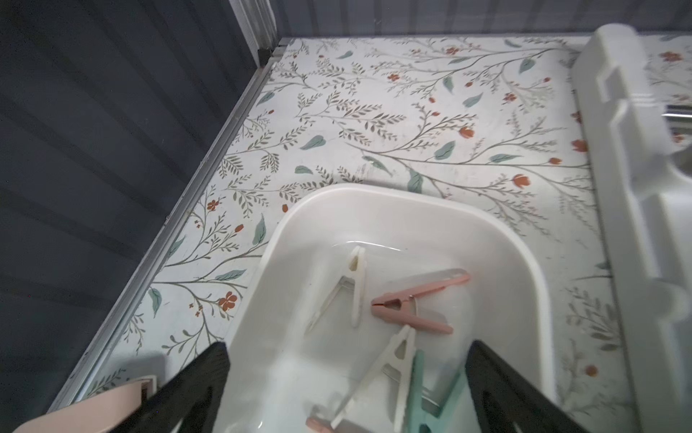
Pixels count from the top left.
The point at <103, 109> is at a depth of 25 cm.
The point at <106, 262> lies at a distance from the point at <93, 390> of about 13 cm.
The camera sees the point at <574, 15> at a depth of 33 cm.
Seen from the camera, the point at <460, 325> lies at a depth of 18 cm.
